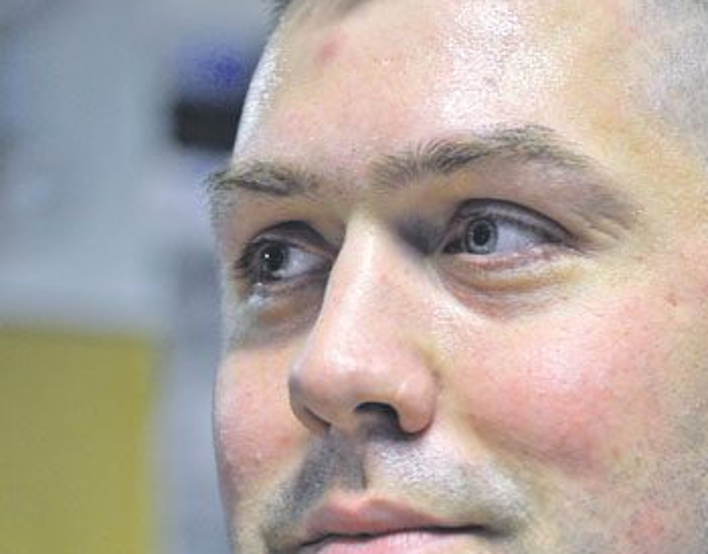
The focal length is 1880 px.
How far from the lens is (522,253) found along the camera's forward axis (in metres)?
1.17

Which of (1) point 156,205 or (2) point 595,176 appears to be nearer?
(2) point 595,176

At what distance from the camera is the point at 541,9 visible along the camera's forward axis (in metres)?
1.22

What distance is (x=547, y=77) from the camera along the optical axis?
46.6 inches

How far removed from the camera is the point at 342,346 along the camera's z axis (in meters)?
1.13

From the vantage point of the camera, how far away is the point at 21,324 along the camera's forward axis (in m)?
3.01

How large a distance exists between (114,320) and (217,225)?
5.81 feet

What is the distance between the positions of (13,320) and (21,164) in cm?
25

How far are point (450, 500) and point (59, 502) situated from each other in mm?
1985

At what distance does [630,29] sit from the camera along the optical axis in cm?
122

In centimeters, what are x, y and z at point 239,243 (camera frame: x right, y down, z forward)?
(-8, -2, 132)

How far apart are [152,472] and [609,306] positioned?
2.05 m

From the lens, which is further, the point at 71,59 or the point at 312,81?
the point at 71,59

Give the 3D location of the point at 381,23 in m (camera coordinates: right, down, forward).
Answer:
(0.02, -0.17, 1.25)

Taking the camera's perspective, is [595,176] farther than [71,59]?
No

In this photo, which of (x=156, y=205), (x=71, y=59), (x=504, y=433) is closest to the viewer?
(x=504, y=433)

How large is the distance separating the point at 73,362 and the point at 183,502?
1.50 m

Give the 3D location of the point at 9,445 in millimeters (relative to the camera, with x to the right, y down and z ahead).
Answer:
(-541, 266, 2981)

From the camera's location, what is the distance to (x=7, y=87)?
3130 millimetres

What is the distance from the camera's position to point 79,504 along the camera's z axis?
119 inches

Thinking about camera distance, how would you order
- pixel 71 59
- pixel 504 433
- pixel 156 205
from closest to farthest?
pixel 504 433
pixel 71 59
pixel 156 205

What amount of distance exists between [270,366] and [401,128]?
189 mm

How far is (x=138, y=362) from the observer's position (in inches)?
122
